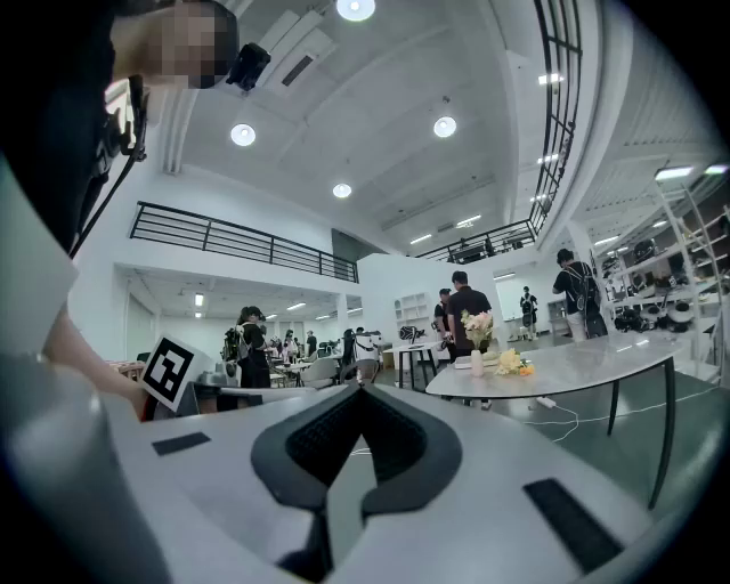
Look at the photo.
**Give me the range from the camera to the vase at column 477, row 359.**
Its depth is about 70.0 cm.

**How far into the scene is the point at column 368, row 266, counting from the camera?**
The camera is 538.7 cm from the point at column 368, row 266.

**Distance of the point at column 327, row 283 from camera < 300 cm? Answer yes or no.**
no

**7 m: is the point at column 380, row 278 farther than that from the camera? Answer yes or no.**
no

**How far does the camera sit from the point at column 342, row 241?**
Roughly 615.3 cm from the viewpoint.

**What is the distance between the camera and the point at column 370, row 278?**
The point at column 370, row 278 sits about 530.7 cm away.

